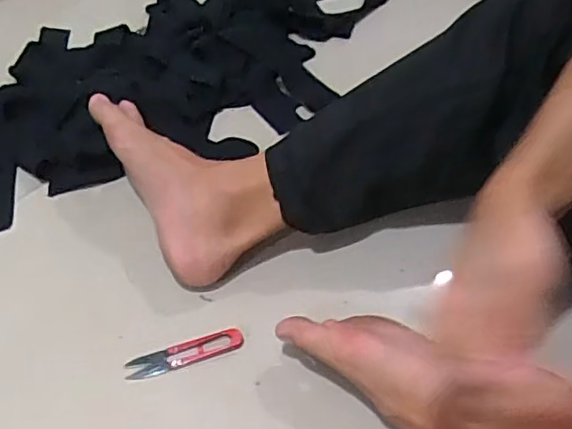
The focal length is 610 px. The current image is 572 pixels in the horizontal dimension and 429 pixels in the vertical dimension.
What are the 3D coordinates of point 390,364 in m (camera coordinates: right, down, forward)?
(0.084, 0.121, 0.489)

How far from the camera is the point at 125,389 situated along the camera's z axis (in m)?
0.541

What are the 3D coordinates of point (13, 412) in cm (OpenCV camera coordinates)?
(-23.4, 17.0, 52.3)

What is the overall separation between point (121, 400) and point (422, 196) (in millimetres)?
356

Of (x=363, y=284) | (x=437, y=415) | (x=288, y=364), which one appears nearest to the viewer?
(x=437, y=415)

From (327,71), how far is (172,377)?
511 mm

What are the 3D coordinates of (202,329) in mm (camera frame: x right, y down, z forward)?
(-79, 109, 578)

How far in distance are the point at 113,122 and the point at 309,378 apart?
32.8 centimetres

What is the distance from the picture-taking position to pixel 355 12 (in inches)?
38.45

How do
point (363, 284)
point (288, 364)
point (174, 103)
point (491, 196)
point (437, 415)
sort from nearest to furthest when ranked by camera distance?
point (491, 196) → point (437, 415) → point (288, 364) → point (363, 284) → point (174, 103)

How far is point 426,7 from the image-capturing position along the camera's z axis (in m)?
1.003

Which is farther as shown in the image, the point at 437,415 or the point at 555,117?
the point at 437,415

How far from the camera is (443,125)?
0.592 metres

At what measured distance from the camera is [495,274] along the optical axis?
29.8 centimetres

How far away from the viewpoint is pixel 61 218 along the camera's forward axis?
2.211ft

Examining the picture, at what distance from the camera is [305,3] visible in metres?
0.972

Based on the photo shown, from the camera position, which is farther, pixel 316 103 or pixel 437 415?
pixel 316 103

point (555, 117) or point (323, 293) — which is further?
point (323, 293)

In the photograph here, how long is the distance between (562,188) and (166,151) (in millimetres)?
386

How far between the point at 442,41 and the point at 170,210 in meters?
0.328

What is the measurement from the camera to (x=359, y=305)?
59.7 centimetres

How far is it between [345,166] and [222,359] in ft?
0.710

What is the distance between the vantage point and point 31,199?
0.685m
